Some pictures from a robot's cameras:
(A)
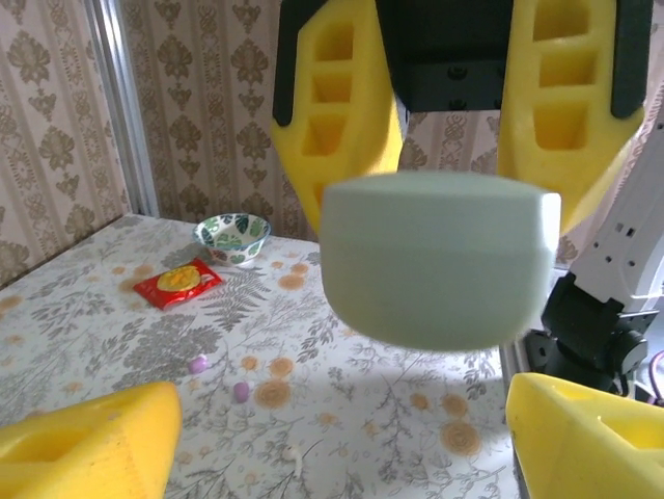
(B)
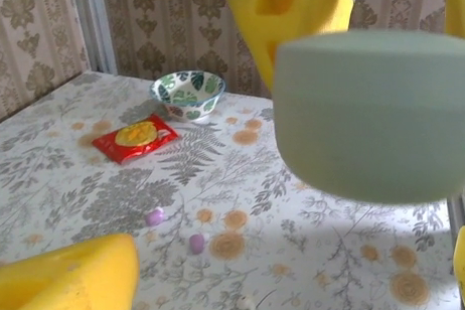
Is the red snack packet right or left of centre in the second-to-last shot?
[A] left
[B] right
A
